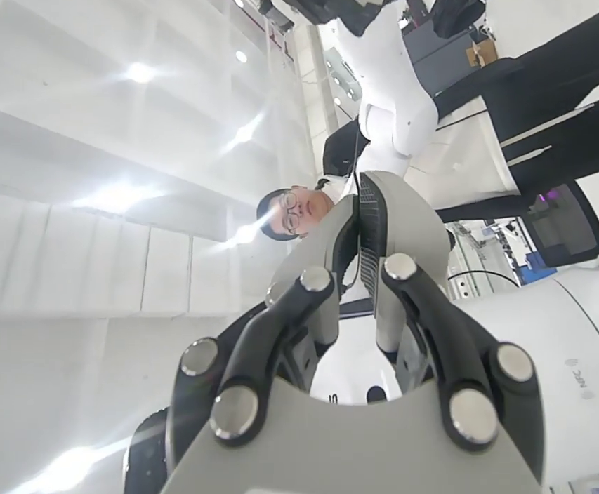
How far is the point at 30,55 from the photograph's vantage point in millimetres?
3948

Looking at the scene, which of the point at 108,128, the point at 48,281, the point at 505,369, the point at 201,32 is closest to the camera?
the point at 505,369

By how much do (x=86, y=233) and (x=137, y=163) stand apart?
107.2 cm

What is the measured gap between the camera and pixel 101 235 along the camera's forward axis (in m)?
4.279

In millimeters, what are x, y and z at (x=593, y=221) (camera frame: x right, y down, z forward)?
(1464, -114, 1315)

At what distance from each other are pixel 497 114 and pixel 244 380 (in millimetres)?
851

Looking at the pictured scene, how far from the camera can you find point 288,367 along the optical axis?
0.265ft

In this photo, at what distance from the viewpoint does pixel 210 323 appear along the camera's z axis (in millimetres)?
5137

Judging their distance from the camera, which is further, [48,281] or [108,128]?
[108,128]

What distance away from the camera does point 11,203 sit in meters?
3.730

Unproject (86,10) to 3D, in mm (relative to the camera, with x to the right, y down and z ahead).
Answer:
(-2864, -3263, 4363)

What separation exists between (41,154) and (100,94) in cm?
106.9

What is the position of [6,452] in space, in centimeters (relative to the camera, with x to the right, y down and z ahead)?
(-232.7, 161.1, 341.3)

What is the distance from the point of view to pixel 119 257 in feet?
14.414

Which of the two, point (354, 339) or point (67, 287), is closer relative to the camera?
point (354, 339)

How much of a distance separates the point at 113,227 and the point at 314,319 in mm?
4857

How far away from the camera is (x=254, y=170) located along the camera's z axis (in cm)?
564.6

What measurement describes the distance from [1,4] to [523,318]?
19.126 feet

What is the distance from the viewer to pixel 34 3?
13.141 ft

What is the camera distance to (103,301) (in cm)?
419.7

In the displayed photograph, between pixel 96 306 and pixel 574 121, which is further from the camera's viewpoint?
pixel 96 306

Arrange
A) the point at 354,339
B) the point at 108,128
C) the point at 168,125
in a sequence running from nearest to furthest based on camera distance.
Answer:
the point at 354,339
the point at 108,128
the point at 168,125

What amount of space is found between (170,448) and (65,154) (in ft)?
16.354
